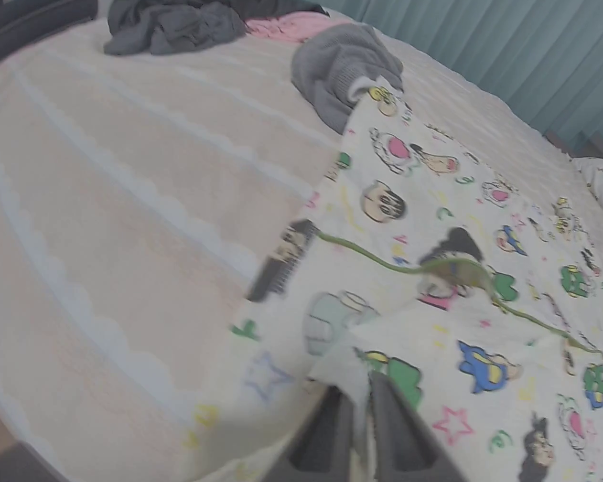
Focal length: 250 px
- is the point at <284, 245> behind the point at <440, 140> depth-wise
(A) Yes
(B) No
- B
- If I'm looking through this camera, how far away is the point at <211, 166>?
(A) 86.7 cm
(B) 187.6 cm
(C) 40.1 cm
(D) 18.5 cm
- D
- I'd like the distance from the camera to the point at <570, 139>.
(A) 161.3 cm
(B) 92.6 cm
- B
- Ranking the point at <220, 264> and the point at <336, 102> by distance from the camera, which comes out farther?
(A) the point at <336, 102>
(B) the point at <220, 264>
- A
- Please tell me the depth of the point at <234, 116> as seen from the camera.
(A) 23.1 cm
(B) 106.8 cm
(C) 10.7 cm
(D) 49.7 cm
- A
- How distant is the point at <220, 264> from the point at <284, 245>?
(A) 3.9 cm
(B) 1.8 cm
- A
